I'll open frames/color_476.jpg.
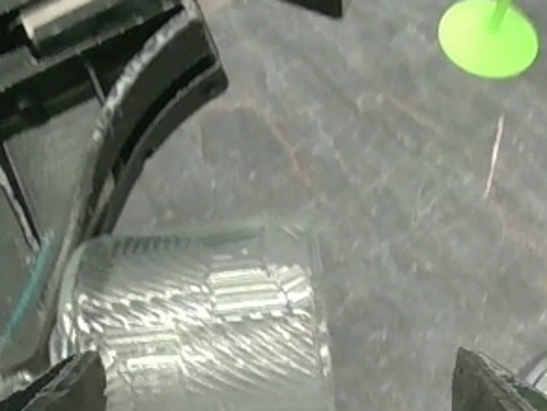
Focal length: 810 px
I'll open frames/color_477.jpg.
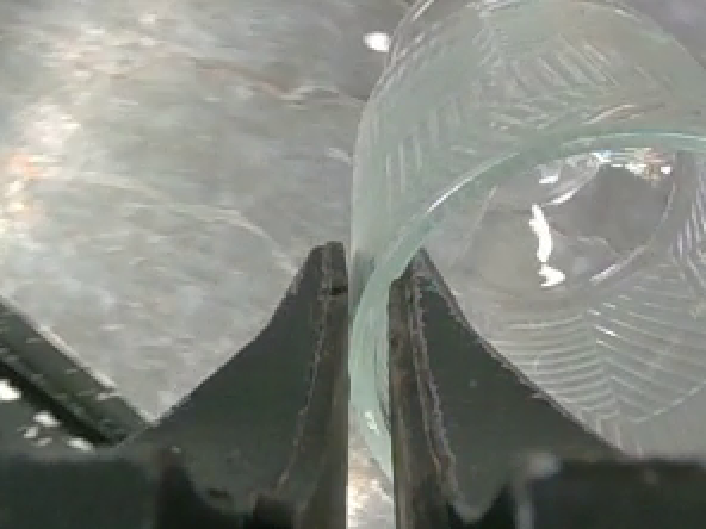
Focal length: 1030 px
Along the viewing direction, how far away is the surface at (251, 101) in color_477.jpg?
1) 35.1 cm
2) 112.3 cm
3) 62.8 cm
1

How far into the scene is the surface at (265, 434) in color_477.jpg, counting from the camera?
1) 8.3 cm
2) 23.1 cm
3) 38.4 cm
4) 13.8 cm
1

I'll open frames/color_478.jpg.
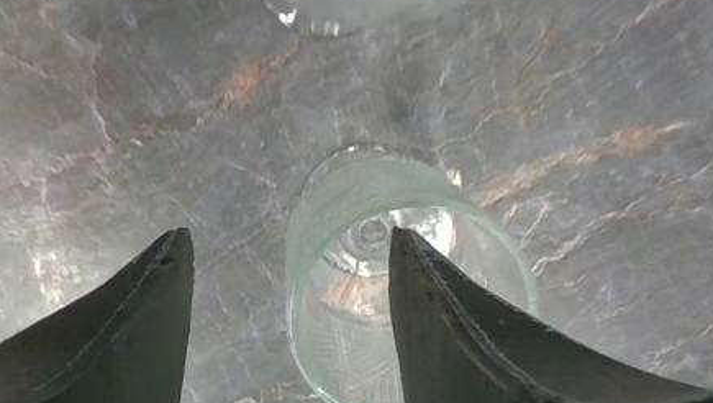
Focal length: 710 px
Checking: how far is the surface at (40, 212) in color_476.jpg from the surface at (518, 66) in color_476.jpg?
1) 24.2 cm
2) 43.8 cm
2

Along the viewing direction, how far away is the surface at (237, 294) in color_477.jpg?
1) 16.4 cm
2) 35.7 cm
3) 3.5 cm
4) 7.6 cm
2

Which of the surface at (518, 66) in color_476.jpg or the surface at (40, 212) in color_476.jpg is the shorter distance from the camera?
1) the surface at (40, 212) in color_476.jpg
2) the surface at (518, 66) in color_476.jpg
1

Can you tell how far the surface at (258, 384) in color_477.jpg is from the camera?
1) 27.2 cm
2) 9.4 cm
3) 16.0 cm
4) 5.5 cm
2

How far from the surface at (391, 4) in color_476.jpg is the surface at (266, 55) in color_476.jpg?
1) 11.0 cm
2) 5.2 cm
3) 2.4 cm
1

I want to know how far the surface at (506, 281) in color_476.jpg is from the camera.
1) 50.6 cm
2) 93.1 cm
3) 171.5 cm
1

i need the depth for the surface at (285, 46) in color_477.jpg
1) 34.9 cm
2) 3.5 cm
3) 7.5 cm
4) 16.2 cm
1

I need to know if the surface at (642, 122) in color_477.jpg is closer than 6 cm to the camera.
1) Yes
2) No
2

